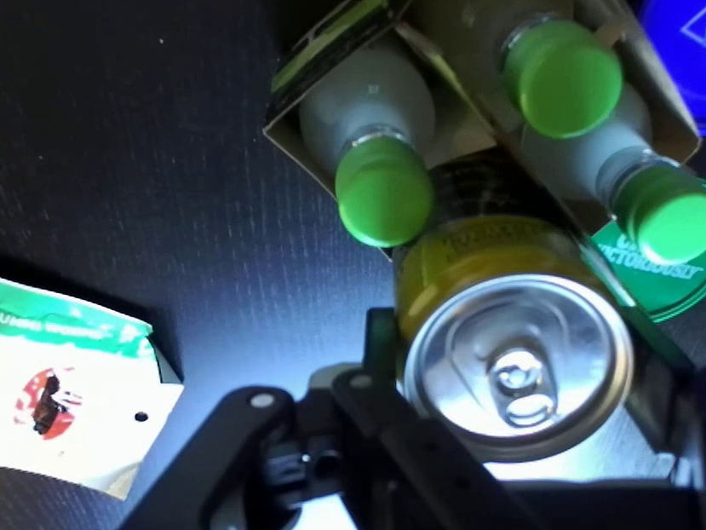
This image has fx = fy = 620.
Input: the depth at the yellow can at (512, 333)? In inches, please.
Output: Roughly 5.7 in.
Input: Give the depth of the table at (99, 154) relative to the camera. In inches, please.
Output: It's about 12.7 in away.
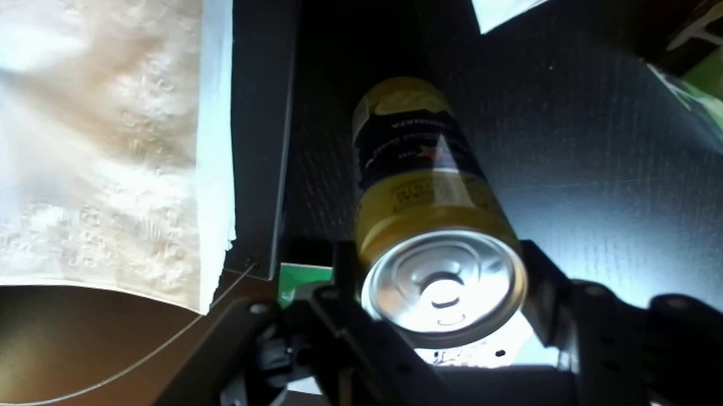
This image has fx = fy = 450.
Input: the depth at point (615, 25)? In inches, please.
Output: Roughly 9.7 in.
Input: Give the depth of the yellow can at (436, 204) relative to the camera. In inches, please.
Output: It's about 5.8 in away.
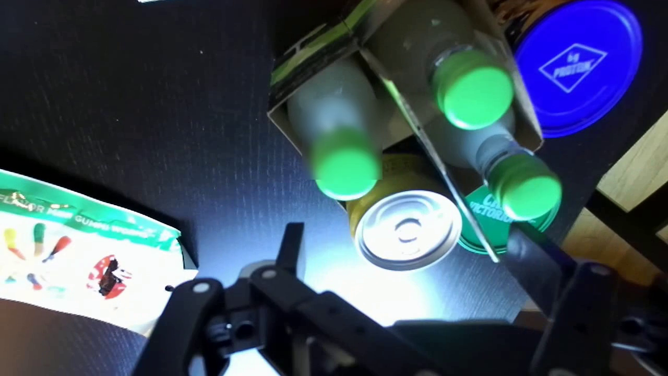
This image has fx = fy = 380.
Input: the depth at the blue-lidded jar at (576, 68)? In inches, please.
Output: Roughly 9.1 in.
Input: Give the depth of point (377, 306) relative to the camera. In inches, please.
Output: It's about 17.4 in away.
